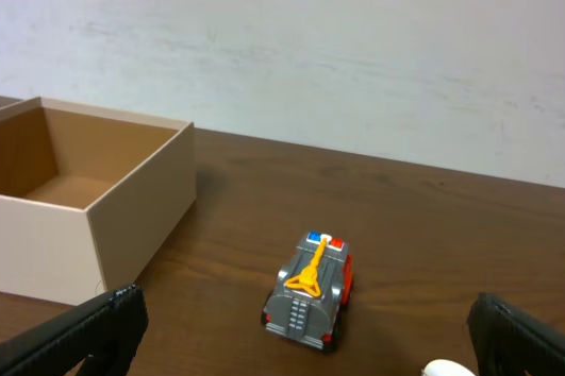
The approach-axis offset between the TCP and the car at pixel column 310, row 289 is 11.5 cm.
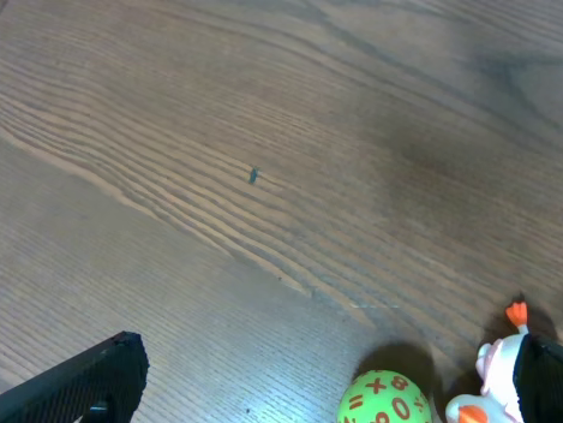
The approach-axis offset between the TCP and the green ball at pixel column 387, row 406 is 10.1 cm.
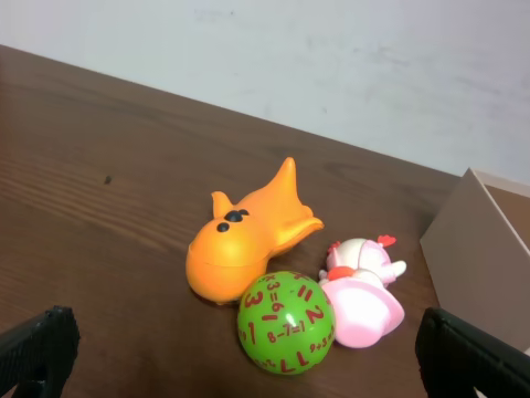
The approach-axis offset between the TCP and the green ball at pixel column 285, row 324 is 8.8 cm.
